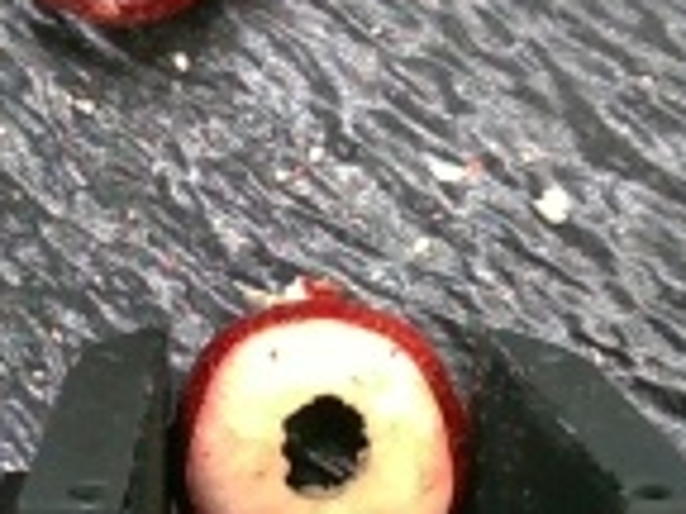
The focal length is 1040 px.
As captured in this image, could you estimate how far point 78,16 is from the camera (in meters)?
0.125

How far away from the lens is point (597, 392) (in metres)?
0.086

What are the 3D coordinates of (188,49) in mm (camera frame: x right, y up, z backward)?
(-19, 25, -124)

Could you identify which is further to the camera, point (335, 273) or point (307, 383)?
point (335, 273)

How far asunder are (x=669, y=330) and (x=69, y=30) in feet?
0.254

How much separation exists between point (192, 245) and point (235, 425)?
42 mm

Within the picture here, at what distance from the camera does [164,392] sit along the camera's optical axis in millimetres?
93

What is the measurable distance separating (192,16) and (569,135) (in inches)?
1.80

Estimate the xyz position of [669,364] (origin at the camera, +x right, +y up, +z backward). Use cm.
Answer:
(3.4, -1.2, -11.4)

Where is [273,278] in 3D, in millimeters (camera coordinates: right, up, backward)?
(-8, -3, -120)

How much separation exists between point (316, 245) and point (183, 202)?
0.017 metres

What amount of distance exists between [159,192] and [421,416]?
0.052 meters

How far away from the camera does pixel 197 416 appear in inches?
3.33

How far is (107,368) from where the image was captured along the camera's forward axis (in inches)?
3.59

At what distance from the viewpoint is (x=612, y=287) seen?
0.382ft

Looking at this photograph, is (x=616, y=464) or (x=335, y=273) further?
(x=335, y=273)

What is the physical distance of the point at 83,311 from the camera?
0.121 m

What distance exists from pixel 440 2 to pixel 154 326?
50 mm

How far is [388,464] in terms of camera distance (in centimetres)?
8.3

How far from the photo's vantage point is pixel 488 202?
0.119 m

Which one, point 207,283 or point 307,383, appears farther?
point 207,283
